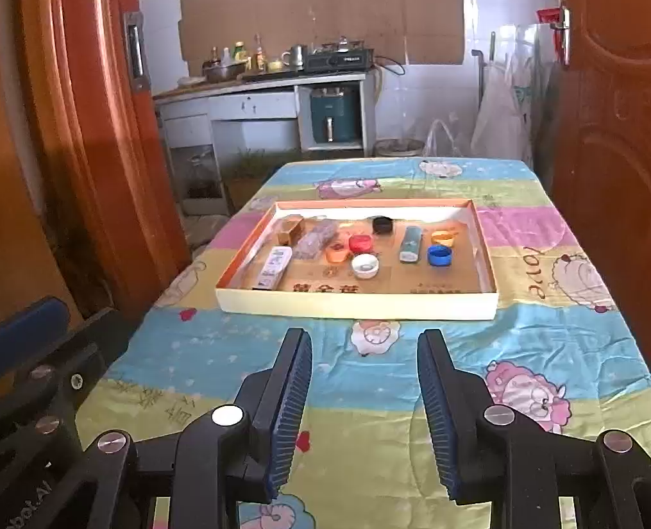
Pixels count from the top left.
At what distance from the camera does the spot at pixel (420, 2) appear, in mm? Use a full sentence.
The z-distance from the camera to the spot at pixel (420, 2) is 1833 mm.

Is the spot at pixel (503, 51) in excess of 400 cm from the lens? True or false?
False

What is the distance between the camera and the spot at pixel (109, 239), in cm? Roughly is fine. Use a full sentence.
The spot at pixel (109, 239) appears at a camera distance of 41 cm.

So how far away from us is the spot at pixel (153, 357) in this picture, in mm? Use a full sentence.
The range from the camera to the spot at pixel (153, 357) is 383 mm.

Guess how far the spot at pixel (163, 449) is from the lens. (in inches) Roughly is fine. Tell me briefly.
The spot at pixel (163, 449) sits 3 in from the camera.

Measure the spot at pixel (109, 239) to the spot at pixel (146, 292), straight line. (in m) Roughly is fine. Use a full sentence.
In the real scene, the spot at pixel (109, 239) and the spot at pixel (146, 292) are separated by 0.09 m, point to point.

